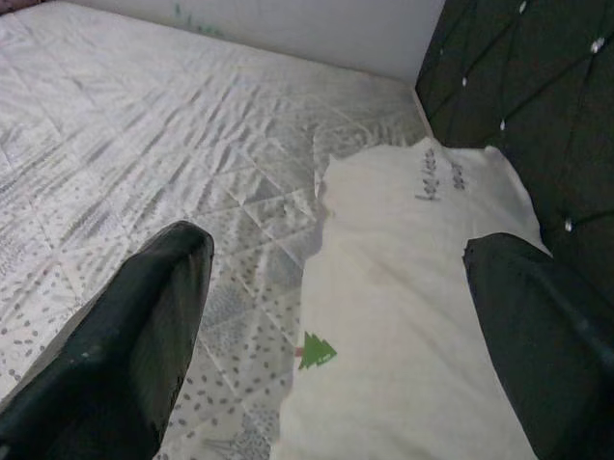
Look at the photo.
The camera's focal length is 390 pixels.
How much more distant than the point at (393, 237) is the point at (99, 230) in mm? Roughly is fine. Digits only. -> 112
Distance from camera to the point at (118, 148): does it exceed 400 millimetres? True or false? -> true
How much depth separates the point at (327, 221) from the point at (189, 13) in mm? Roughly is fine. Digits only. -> 751
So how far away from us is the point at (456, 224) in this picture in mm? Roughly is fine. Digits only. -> 467
